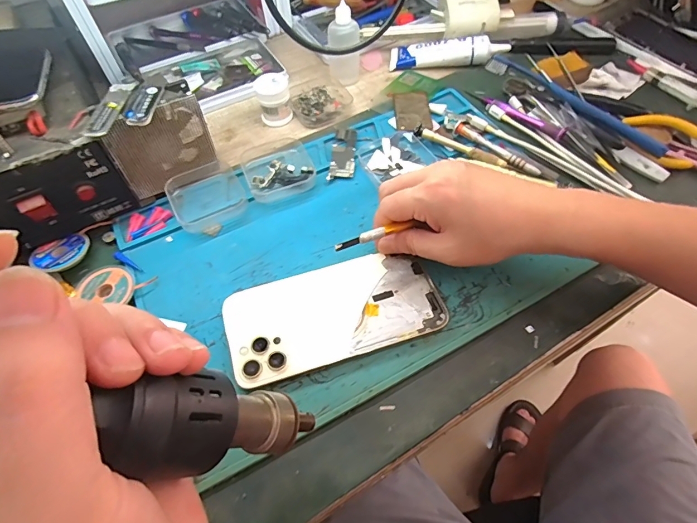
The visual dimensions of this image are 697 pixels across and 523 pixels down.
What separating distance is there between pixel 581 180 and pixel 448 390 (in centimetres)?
24.0

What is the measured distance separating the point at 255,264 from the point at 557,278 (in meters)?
0.246

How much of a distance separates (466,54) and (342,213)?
0.261 m

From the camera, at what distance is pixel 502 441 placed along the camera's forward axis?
90.9 centimetres

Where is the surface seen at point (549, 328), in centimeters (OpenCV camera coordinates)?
(15.0, 5.0, 30.0)

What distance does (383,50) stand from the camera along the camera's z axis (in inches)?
19.87

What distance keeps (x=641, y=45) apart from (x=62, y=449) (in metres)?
0.644

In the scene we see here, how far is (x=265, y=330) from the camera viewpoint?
29.5 cm

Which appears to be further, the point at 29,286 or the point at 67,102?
the point at 67,102

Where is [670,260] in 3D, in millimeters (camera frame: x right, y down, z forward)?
(203, -1, 253)

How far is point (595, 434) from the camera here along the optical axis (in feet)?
1.650

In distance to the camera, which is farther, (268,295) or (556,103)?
(556,103)

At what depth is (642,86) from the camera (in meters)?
0.446

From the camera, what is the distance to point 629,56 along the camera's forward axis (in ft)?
1.558

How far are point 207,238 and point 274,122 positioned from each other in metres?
0.166

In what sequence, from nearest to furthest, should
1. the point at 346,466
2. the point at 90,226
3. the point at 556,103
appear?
the point at 346,466
the point at 90,226
the point at 556,103

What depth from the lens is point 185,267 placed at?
13.16 inches

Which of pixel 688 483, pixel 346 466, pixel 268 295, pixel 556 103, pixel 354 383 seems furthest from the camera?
pixel 688 483

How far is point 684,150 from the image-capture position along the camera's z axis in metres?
0.385

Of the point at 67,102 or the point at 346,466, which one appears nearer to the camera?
the point at 346,466

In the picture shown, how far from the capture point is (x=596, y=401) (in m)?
0.532

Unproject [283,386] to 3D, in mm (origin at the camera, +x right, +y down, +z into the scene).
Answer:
(-46, 88, 283)

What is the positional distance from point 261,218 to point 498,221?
0.200 metres
